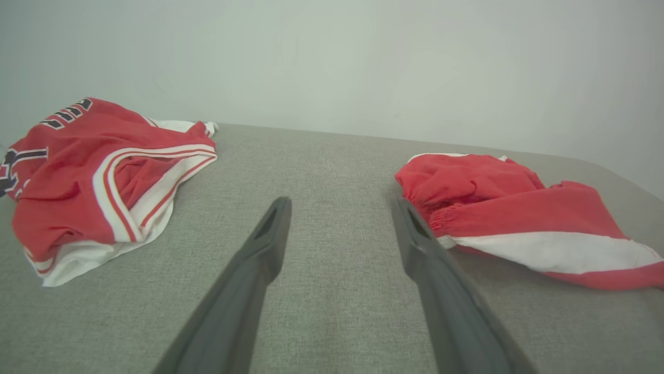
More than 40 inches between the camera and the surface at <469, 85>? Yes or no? No
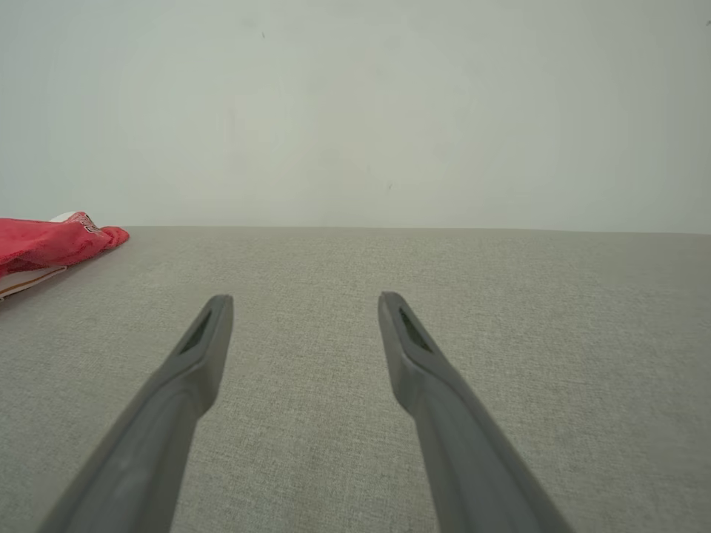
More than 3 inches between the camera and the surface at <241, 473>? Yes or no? Yes
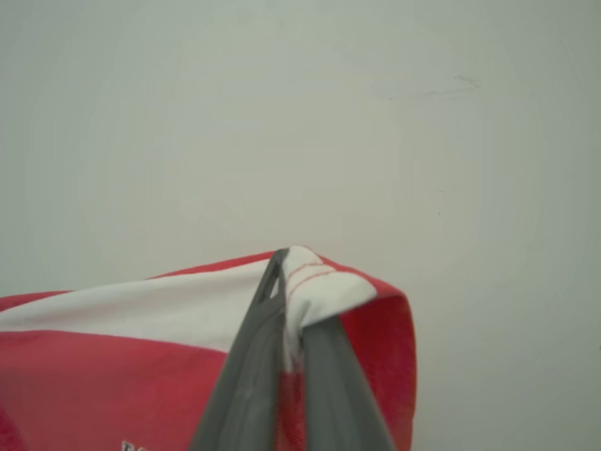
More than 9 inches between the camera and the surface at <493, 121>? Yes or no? Yes
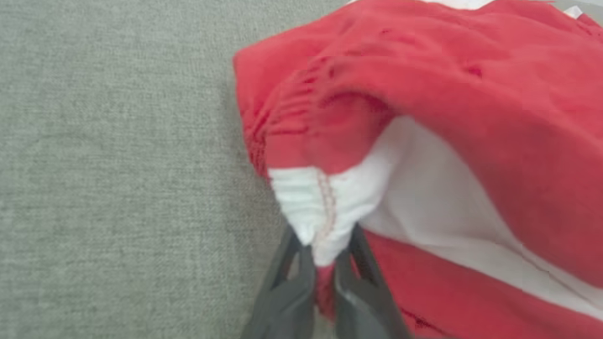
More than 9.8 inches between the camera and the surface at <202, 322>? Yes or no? No
